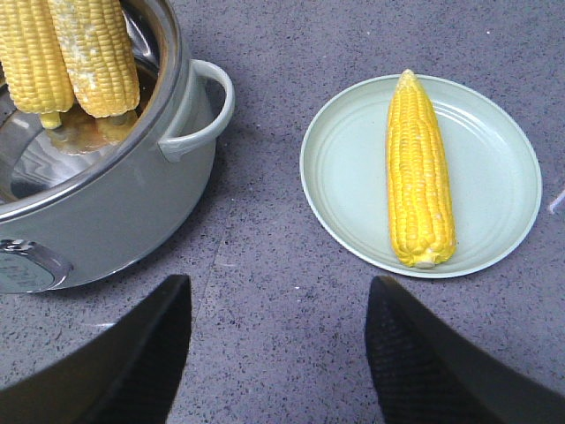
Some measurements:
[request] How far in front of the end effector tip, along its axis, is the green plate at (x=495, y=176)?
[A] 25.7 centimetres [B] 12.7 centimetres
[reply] [A] 25.7 centimetres
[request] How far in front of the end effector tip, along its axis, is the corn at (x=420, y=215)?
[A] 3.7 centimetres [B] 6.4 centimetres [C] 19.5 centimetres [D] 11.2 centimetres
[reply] [C] 19.5 centimetres
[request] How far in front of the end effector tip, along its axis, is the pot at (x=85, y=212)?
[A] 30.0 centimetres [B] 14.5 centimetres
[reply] [B] 14.5 centimetres
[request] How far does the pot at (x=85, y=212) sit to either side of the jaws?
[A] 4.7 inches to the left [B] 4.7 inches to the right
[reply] [A] 4.7 inches to the left
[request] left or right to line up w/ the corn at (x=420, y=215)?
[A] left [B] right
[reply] [B] right
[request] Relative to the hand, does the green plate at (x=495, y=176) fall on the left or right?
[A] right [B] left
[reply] [A] right
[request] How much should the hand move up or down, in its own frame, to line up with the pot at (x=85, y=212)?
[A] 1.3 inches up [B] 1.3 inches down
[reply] [B] 1.3 inches down
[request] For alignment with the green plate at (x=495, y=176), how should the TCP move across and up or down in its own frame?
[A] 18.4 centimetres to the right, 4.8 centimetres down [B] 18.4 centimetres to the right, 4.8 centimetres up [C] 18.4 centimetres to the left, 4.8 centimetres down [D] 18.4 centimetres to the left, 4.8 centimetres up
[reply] [A] 18.4 centimetres to the right, 4.8 centimetres down
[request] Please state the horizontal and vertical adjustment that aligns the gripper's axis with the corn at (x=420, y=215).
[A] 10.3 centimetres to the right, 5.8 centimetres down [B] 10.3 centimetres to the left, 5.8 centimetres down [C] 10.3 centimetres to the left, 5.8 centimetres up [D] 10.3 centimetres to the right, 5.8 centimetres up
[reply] [A] 10.3 centimetres to the right, 5.8 centimetres down
